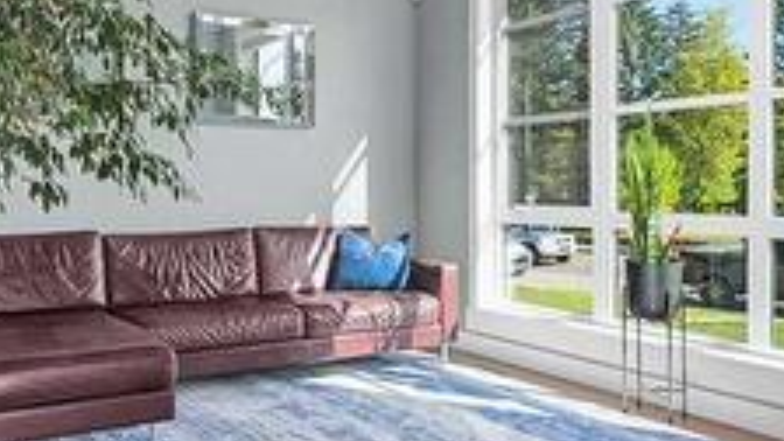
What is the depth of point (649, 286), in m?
3.61
